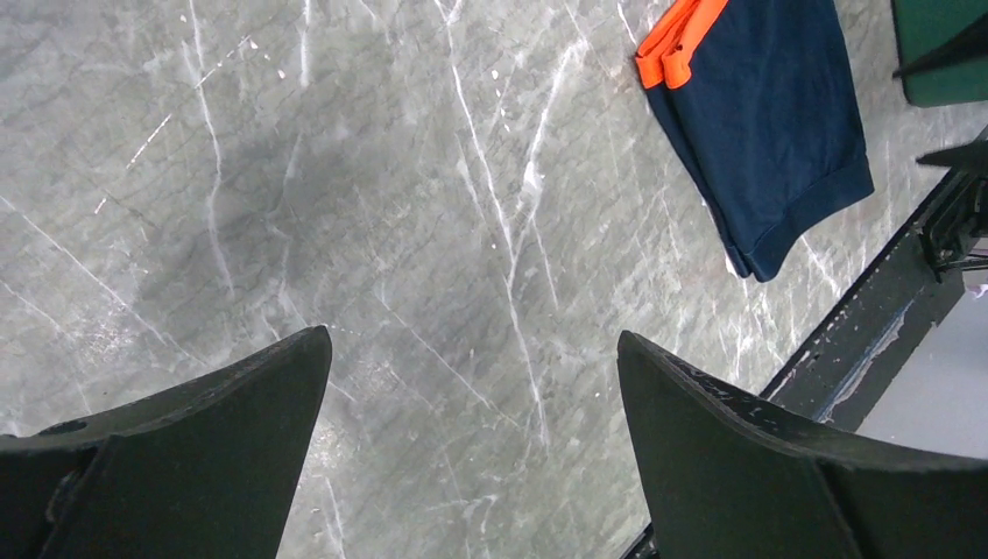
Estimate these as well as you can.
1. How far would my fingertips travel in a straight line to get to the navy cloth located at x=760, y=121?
328 mm
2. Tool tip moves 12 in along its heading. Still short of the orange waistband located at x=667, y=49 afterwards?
no
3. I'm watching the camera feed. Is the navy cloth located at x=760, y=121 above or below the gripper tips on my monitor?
above
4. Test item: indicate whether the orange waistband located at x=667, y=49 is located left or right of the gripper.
right
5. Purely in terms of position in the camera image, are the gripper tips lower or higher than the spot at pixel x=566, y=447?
higher
